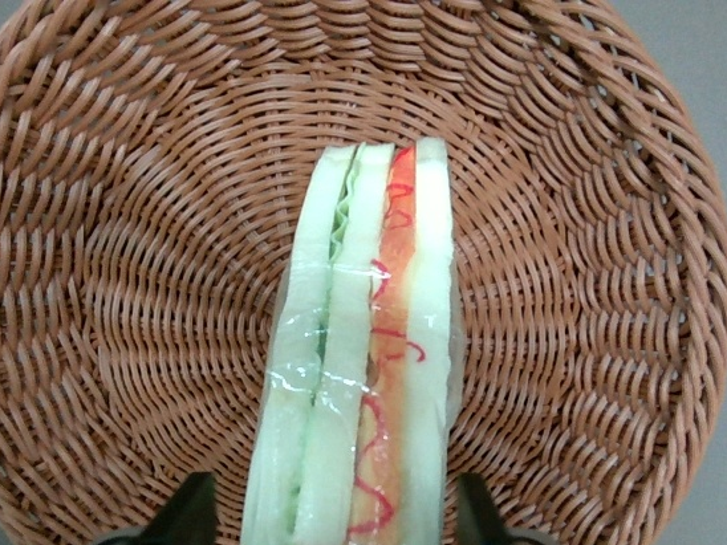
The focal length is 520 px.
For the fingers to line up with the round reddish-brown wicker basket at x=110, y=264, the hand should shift 10.4 cm left.
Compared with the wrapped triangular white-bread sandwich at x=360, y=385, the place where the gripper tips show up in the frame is lower.
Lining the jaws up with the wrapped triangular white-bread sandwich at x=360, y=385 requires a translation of 0.7 cm right and 4.1 cm up.
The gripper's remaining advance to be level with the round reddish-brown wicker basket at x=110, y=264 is 7.3 cm.
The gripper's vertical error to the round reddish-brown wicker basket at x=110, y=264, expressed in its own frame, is 6.8 cm up.
